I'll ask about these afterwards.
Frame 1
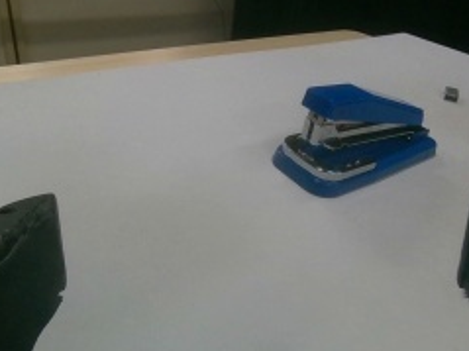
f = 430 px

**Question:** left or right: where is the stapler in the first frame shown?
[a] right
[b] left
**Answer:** [a] right

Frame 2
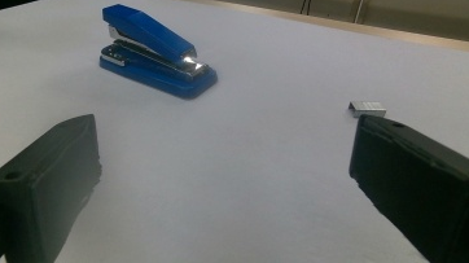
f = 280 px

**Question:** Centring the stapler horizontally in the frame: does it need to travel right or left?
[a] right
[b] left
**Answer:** [a] right

